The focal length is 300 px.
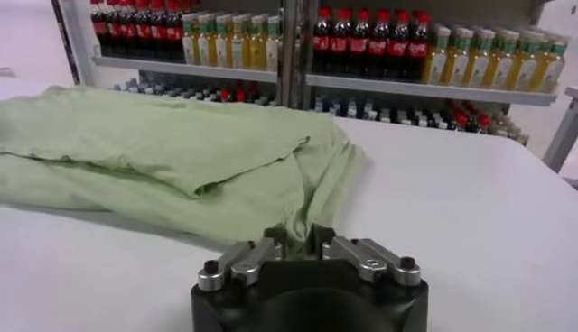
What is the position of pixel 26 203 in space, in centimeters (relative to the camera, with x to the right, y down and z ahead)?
(-24.7, 3.1, 27.6)

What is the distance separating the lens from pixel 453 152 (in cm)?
41.0

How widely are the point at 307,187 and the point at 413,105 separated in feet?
3.927

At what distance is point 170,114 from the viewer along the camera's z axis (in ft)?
1.570

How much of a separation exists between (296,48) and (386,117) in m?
0.461

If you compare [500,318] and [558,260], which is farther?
[558,260]

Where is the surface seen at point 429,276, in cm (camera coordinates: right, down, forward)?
(10.1, 7.9, 21.9)

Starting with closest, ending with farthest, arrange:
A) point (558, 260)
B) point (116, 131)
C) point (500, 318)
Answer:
1. point (500, 318)
2. point (558, 260)
3. point (116, 131)

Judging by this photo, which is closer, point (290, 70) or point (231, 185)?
point (231, 185)

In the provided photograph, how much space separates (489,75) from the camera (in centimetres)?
104.8

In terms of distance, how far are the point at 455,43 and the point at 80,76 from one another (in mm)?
2215

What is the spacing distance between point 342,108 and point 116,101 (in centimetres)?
98.4

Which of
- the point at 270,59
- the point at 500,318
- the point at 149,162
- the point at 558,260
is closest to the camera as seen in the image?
the point at 500,318

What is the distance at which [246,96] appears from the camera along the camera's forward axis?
1296mm

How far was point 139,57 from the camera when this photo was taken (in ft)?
4.297

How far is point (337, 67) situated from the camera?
1167 mm

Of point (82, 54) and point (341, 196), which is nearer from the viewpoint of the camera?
point (341, 196)

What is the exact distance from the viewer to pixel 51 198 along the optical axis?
0.909 ft

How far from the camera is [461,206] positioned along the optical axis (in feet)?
0.982

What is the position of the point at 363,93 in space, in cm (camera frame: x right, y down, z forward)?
(32.5, -34.8, 136.3)

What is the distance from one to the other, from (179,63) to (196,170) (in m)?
1.116

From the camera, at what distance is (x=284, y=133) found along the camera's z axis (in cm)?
41.7

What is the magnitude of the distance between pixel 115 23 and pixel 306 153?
51.93 inches
